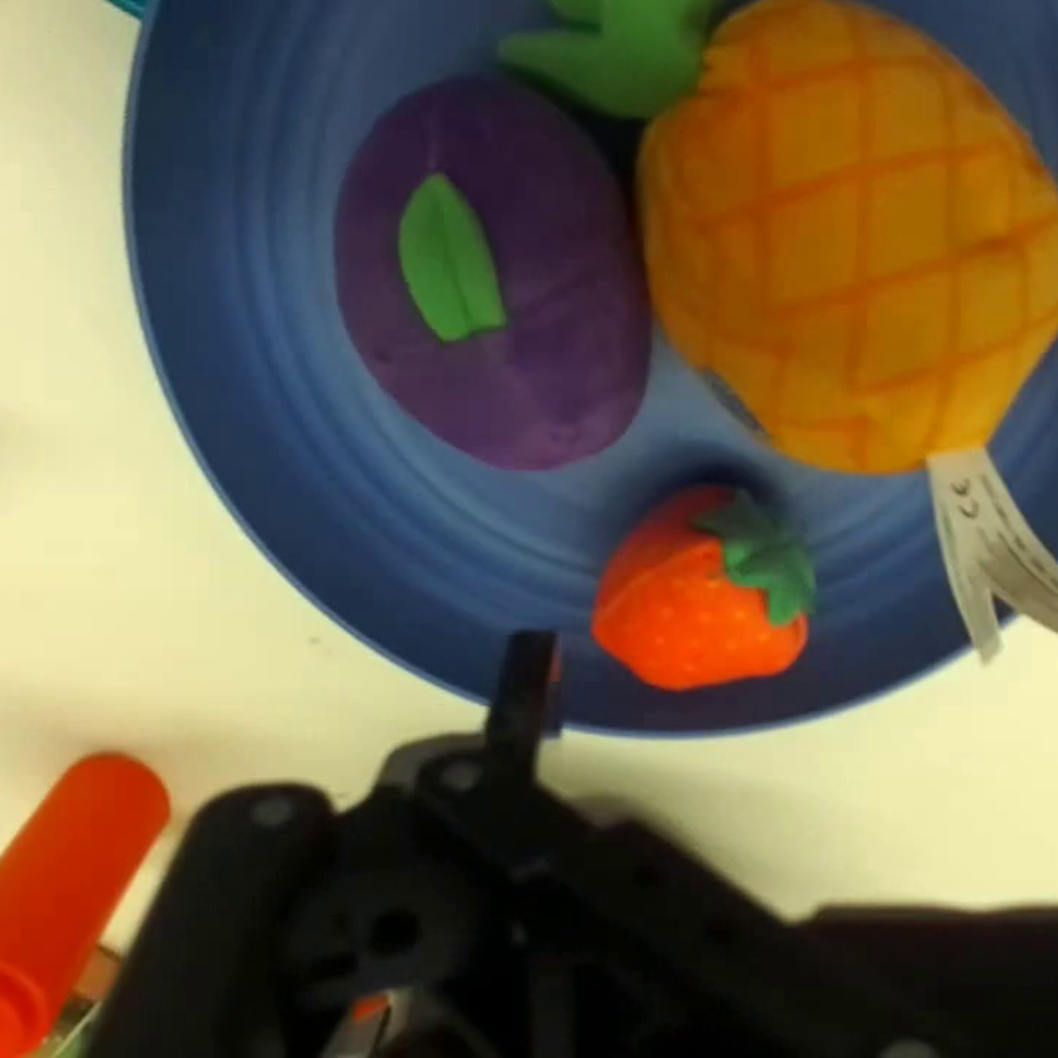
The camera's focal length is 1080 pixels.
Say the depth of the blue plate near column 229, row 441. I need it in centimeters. 27.2 cm
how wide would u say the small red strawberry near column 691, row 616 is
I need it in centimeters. 5.2 cm
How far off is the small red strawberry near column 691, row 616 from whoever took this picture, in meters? 0.260 m
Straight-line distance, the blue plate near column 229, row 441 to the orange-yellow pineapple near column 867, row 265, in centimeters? 16.5 cm
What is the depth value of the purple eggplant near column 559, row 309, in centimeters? 21.8 cm
